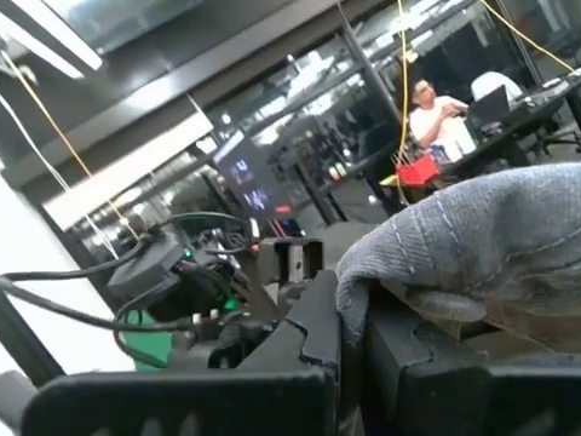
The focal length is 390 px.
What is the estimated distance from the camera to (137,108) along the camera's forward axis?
372.7cm

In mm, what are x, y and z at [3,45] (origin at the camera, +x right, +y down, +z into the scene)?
(-2155, -1295, 3021)

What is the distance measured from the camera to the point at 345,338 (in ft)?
0.261

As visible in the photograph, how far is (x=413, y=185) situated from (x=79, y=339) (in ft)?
9.306

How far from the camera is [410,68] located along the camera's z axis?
397.7 cm

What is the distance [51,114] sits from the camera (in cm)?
357.6

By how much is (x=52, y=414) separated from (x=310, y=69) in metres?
4.373

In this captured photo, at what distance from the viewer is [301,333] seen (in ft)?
0.226

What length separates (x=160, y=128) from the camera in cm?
389.7

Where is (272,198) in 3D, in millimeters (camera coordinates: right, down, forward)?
(-58, -69, 1351)

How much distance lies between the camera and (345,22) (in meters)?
3.993

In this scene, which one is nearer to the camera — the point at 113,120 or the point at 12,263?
the point at 12,263

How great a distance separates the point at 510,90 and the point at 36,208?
14.120 ft

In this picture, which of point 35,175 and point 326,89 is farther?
point 326,89

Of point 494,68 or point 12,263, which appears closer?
point 12,263

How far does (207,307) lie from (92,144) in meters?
3.855

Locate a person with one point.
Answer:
(436, 109)

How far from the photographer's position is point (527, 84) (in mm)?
3925
